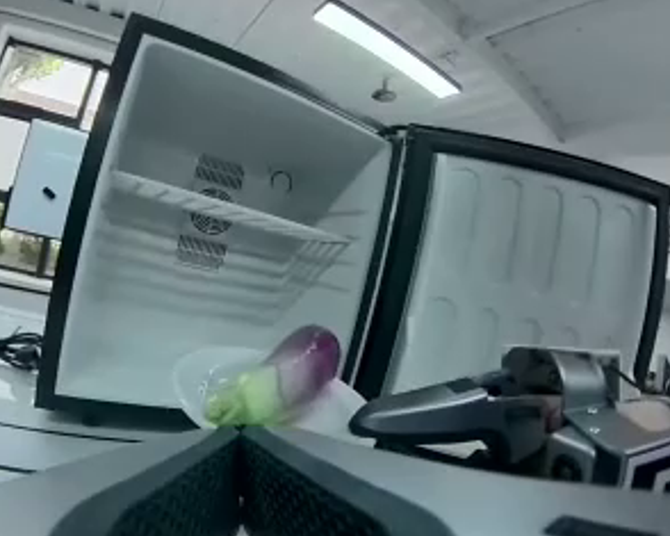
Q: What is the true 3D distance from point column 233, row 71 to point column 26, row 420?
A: Approximately 49.2 centimeters
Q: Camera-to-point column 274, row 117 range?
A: Approximately 47.0 centimeters
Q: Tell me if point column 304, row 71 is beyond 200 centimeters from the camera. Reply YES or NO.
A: YES
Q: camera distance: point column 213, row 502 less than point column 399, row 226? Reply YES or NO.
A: YES
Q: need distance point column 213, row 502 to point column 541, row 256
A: Approximately 51.0 centimeters
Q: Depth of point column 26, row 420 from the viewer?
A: Approximately 27.1 centimeters
